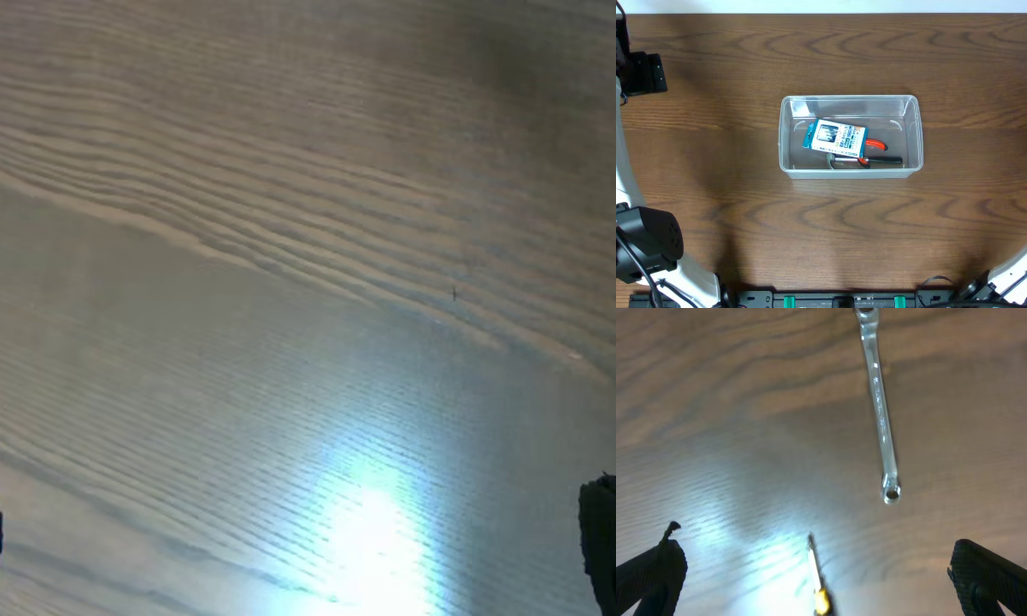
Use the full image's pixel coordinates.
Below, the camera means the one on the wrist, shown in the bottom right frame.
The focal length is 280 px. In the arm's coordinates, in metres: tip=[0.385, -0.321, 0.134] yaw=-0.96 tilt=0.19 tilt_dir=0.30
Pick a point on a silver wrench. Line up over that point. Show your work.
Silver wrench: at (879, 411)
Going straight down, the gripper lands at: (806, 461)
Offset right in the picture ≈ 0.059 m
Offset up in the picture ≈ 0.042 m
Picture right, in the arm's axes = (cos(yaw), sin(yaw)) = (cos(-0.96), sin(-0.96)) = (0.574, -0.819)
Picture up, in the arm's axes = (-sin(yaw), cos(yaw)) = (0.819, 0.574)
Move = offset right × picture right + offset up × picture up = 0.059 × (0.574, -0.819) + 0.042 × (0.819, 0.574) = (0.068, -0.024) m
New position = tip + move = (0.385, -0.321) + (0.068, -0.024) = (0.453, -0.345) m
Length of the move = √(0.068² + (-0.024)²) = 0.072 m
Lined up before the move (within 0.02 m)? 0.072 ≥ 0.02, so no
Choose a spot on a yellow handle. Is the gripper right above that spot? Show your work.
Yellow handle: at (822, 602)
Going straight down, the gripper lands at: (806, 461)
Offset right in the picture ≈ 0.016 m
Offset up in the picture ≈ -0.139 m
Picture right, in the arm's axes = (cos(yaw), sin(yaw)) = (cos(-0.96), sin(-0.96)) = (0.574, -0.819)
Picture up, in the arm's axes = (-sin(yaw), cos(yaw)) = (0.819, 0.574)
Move = offset right × picture right + offset up × picture up = 0.016 × (0.574, -0.819) + (-0.139) × (0.819, 0.574) = (-0.105, -0.093) m
New position = tip + move = (0.385, -0.321) + (-0.105, -0.093) = (0.280, -0.414) m
Length of the move = √((-0.105)² + (-0.093)²) = 0.140 m
Lined up (within 0.02 m)? 0.140 ≥ 0.02, so no
